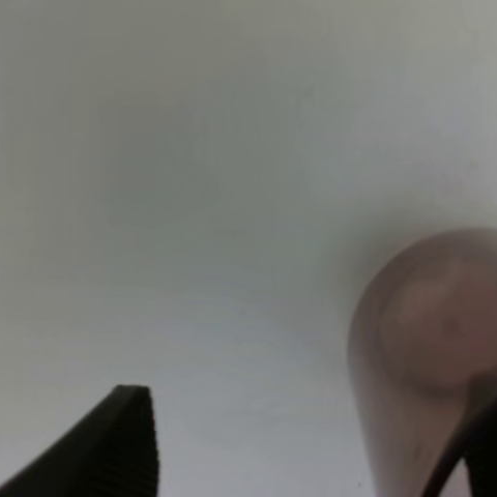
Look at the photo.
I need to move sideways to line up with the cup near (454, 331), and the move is 0.04 m right.
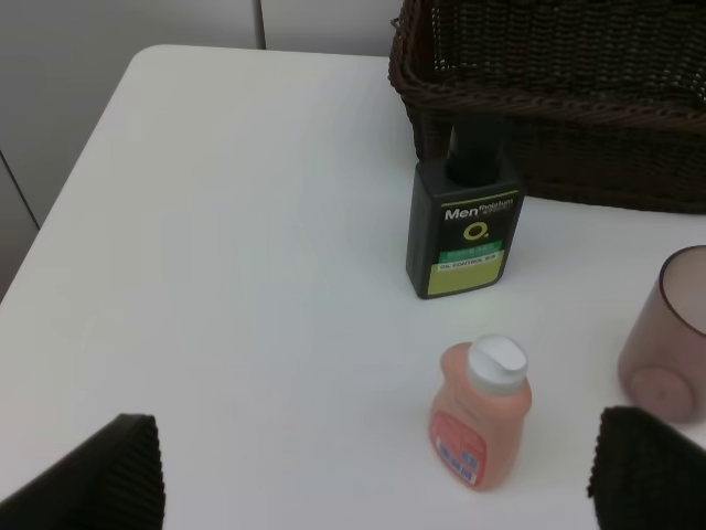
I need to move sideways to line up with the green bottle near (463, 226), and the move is 0.07 m right.
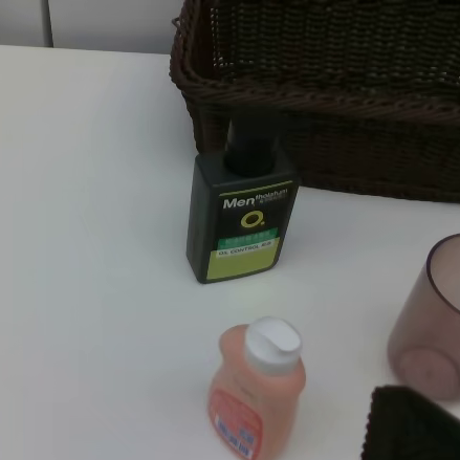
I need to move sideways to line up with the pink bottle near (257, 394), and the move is 0.07 m right.
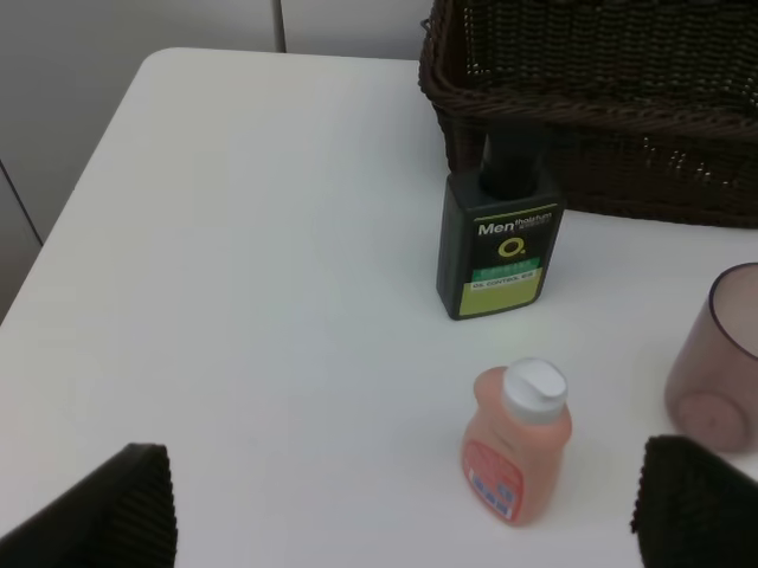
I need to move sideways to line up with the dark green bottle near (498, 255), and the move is 0.07 m right.
